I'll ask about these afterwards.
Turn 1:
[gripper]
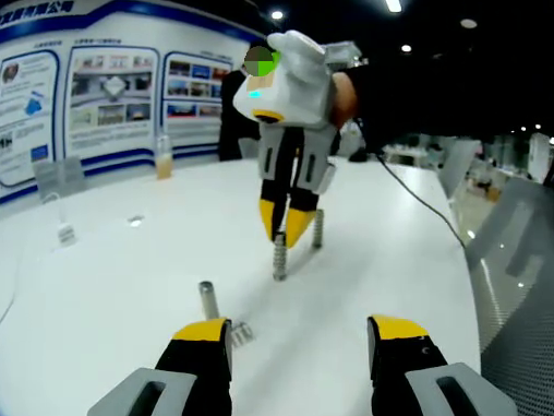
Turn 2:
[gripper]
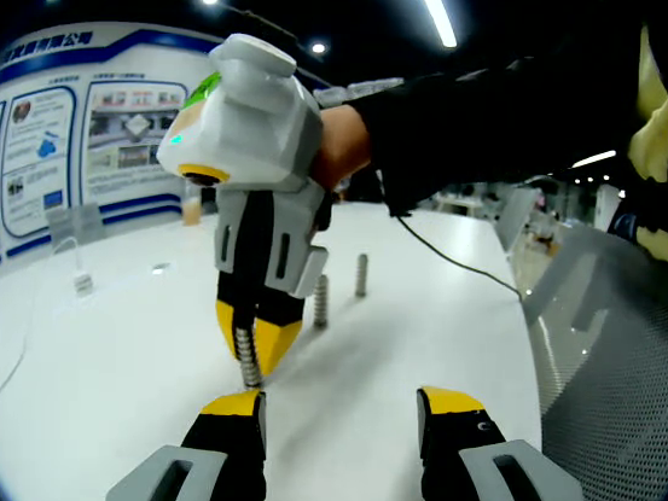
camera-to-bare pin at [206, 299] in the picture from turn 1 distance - 156 mm
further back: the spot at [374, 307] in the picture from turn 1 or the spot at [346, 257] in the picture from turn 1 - The spot at [346, 257] in the picture from turn 1
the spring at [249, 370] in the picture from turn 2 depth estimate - 161 mm
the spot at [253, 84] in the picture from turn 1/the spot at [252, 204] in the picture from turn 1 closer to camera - The spot at [253, 84] in the picture from turn 1
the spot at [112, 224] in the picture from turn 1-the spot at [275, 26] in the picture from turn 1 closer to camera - The spot at [112, 224] in the picture from turn 1
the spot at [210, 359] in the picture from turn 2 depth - 198 mm
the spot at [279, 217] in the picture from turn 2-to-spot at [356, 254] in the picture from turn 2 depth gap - 391 mm
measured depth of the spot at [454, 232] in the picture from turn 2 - 873 mm
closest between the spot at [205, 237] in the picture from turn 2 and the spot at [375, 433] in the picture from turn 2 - The spot at [375, 433] in the picture from turn 2
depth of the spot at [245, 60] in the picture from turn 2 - 80 mm
